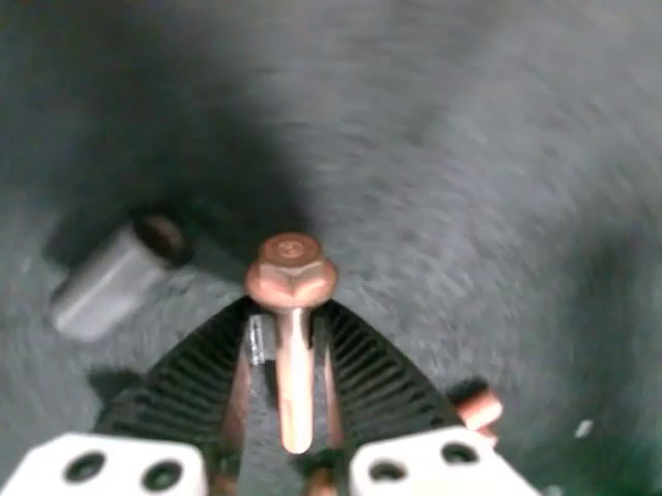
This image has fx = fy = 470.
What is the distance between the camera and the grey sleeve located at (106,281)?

11.6 centimeters

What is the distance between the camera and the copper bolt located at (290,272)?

10.6 centimeters

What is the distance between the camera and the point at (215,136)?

10.4 centimeters

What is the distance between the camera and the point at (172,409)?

8.5 centimeters

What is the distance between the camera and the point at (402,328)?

12.8 centimeters

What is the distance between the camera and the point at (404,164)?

10.3 centimeters

